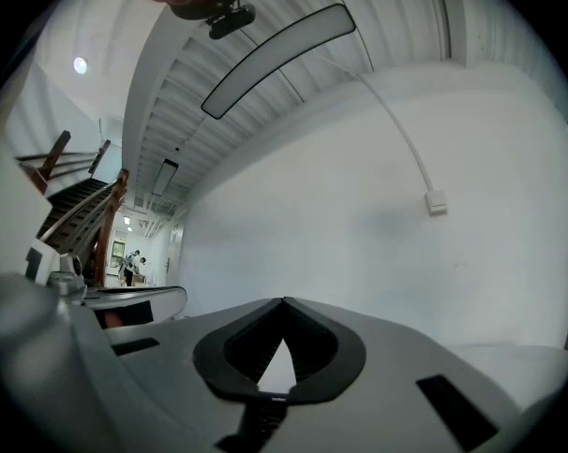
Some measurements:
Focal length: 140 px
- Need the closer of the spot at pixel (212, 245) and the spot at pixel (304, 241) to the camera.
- The spot at pixel (304, 241)
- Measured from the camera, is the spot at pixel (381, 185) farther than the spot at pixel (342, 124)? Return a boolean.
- False
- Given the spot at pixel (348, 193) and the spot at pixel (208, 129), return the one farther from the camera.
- The spot at pixel (208, 129)
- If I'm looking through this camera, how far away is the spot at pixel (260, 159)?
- 1226 millimeters
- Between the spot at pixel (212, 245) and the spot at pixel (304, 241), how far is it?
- 1067 millimeters
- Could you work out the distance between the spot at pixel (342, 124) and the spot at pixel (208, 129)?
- 1456 millimeters
